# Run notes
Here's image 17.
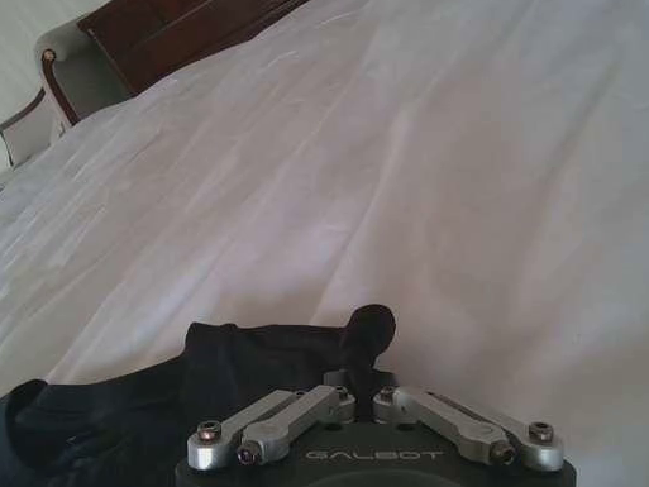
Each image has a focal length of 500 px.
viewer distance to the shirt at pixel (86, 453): 27.4 cm
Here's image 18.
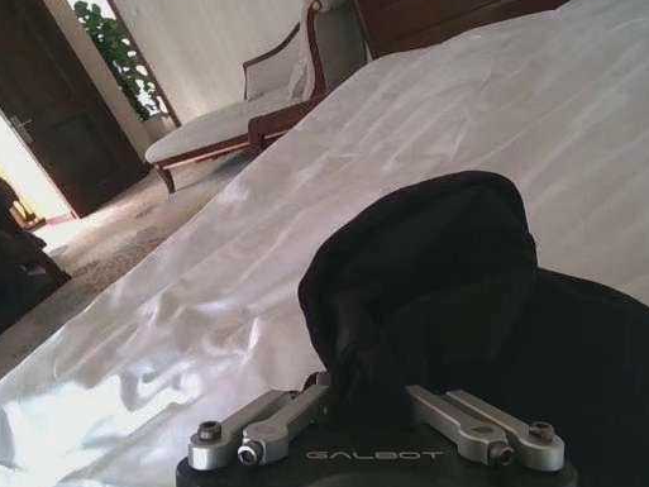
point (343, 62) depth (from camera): 311.6 cm
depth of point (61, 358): 56.6 cm
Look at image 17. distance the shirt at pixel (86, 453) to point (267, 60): 70.7 cm
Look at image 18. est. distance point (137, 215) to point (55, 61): 180.6 cm
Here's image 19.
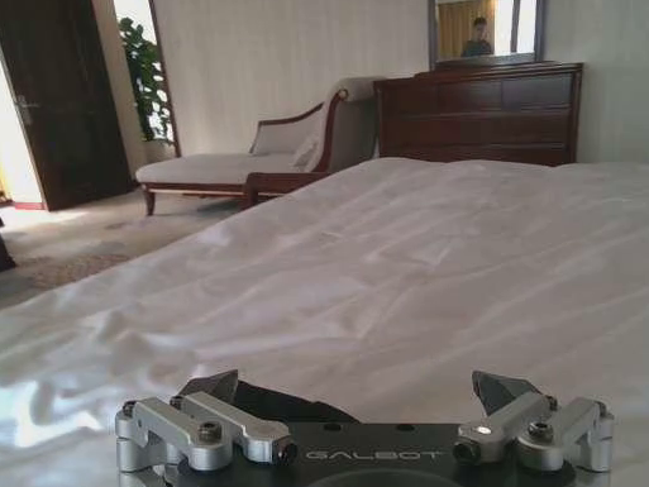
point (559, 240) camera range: 75.3 cm
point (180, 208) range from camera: 402.9 cm
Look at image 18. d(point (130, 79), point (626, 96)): 520.1 cm
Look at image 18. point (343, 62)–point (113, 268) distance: 187.7 cm
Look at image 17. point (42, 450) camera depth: 29.6 cm
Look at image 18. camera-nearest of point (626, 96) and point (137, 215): point (626, 96)
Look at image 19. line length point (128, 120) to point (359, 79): 294.1 cm
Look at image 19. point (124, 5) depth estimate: 488.6 cm
